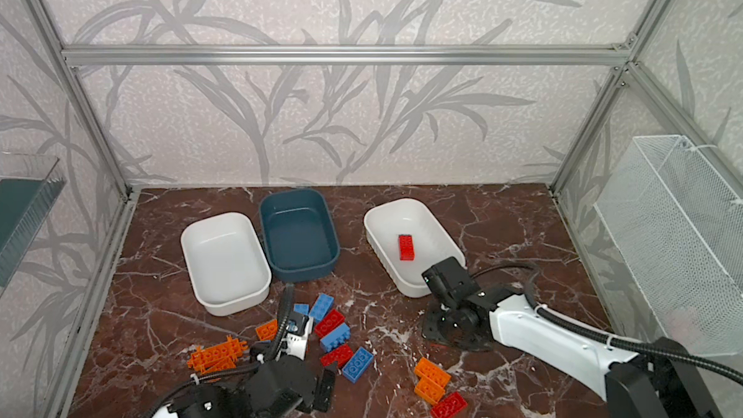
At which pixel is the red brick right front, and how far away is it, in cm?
(443, 410), 84.5 cm
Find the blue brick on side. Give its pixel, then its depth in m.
(333, 339), 0.925 m
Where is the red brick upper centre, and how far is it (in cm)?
(334, 317), 96.4 cm
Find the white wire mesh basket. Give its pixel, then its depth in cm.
(729, 295), 61.6 cm
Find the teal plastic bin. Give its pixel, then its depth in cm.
(302, 234), 109.9 cm
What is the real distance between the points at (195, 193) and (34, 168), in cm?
40.0
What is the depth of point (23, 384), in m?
0.873
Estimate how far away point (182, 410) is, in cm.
53.2
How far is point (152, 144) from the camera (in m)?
1.166
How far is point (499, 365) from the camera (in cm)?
92.0
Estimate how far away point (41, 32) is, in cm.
89.5
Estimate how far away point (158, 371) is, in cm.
91.6
